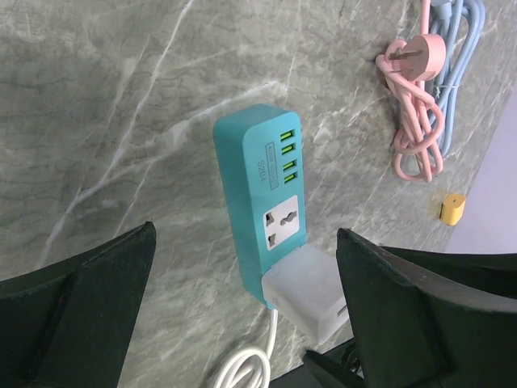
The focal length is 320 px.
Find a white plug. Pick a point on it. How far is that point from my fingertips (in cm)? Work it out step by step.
Where the fingertips would meet: at (244, 233), depth ≈ 14.9 cm
White plug: at (302, 287), depth ≈ 21.9 cm
Ahead = object depth - fingertip depth = 21.9 - 14.9 = 7.0 cm
Right of the fingertips ≈ 3.7 cm
Down from the fingertips ≈ 4.6 cm
Distance = sqrt(ahead^2 + right^2 + down^2) = sqrt(7.0^2 + 3.7^2 + 4.6^2) = 9.2 cm
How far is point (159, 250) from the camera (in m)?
0.21
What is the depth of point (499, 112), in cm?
62.6
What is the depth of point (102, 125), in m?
0.16
